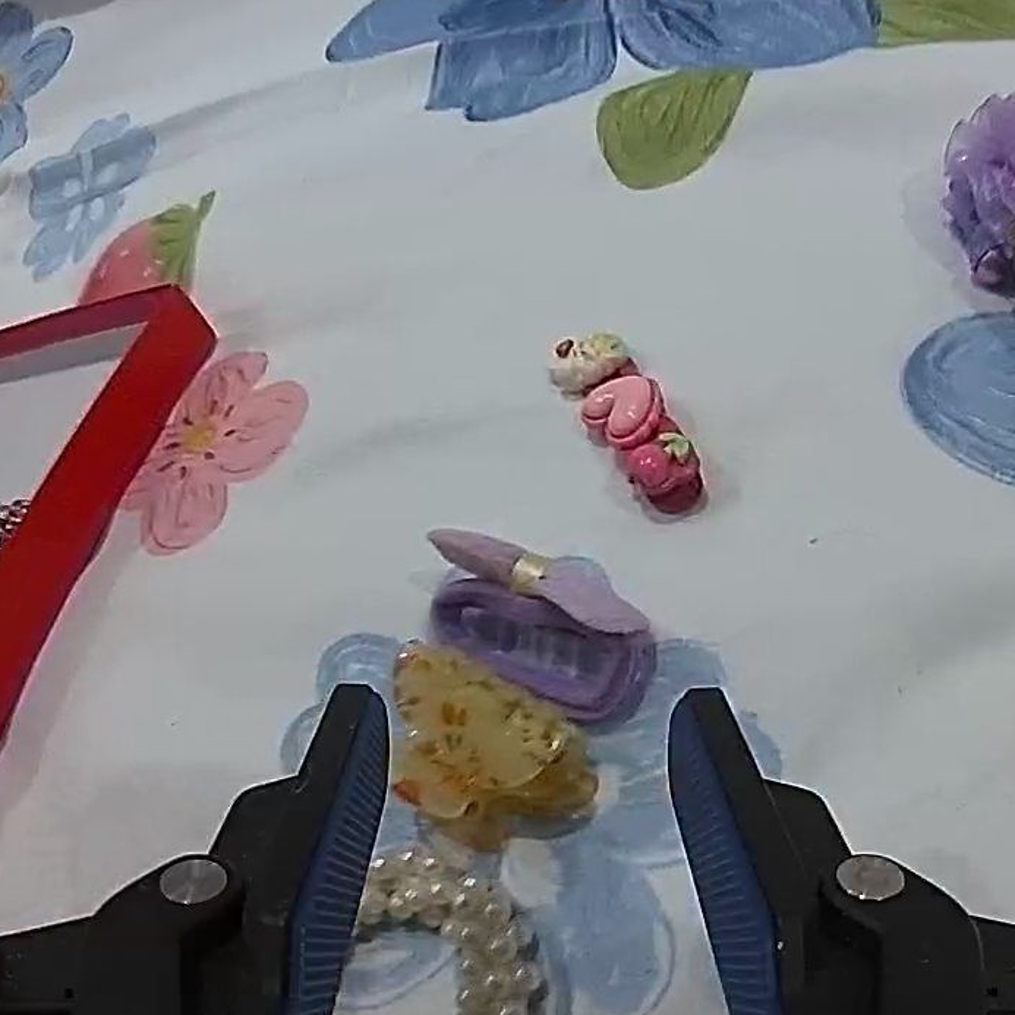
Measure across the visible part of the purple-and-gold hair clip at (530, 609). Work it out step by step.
Physical size: about 4.5 cm
Edges: (463, 573), (650, 676)
Apparent size = sqrt((650 - 463)^2 + (676 - 573)^2) = 213 px
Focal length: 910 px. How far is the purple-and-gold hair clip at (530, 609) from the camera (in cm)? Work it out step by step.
Distance from the camera = focal length * physical size / apparent size = 910 * 4.5 / 213 = 19.2 cm
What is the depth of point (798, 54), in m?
0.298
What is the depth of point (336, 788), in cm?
9.4
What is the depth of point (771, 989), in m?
0.069
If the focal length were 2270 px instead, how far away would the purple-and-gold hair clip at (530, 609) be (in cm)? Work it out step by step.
Distance from the camera = focal length * physical size / apparent size = 2270 * 4.5 / 213 = 48.0 cm
